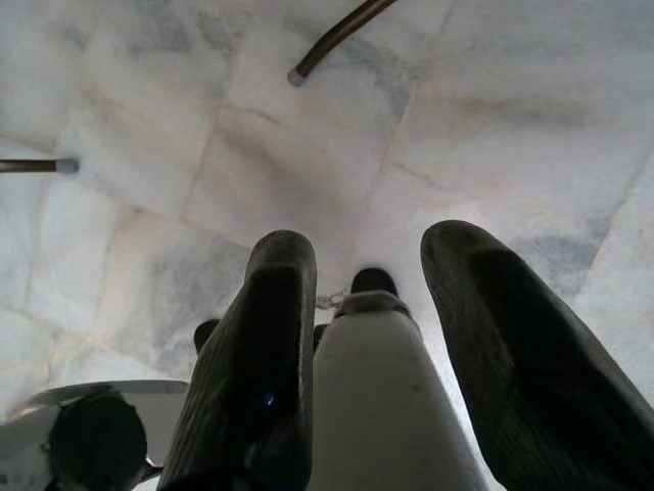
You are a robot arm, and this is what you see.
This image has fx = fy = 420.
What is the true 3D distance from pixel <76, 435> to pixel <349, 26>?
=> 50.9cm
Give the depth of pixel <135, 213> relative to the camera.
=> 68.3cm
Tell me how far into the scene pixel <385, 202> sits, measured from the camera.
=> 61.4cm
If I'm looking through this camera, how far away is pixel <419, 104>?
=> 60.2cm
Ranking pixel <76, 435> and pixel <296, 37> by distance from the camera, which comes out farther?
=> Pixel <296, 37>
